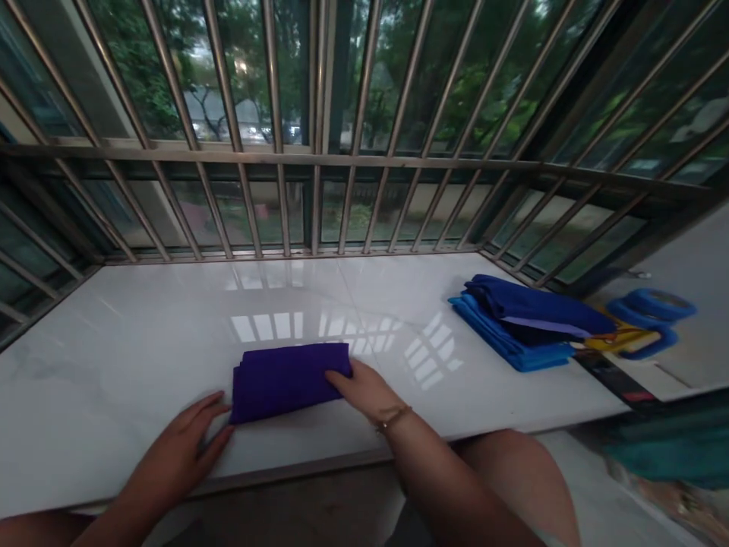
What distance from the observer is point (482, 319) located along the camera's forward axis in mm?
644

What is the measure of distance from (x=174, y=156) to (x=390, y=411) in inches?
31.05

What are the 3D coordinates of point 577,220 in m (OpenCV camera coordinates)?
(0.607, -0.208, 0.776)

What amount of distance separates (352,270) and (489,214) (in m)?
0.65

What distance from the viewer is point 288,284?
1.02 meters

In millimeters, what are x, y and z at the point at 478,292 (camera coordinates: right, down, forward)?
(297, 65, 688)

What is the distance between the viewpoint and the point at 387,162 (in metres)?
0.65

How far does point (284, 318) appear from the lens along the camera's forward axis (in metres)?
1.22

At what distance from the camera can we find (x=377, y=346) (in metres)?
1.28

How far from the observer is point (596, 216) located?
0.74 m

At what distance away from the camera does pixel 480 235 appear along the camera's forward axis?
1108 mm

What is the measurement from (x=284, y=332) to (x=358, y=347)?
0.44 metres

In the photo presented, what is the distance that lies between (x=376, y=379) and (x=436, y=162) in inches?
28.78

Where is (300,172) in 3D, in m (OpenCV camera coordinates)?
(-0.180, -0.374, 0.623)

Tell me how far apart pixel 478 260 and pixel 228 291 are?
106.0 cm

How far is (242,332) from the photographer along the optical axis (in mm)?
1190

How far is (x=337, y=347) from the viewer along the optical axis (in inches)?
19.80
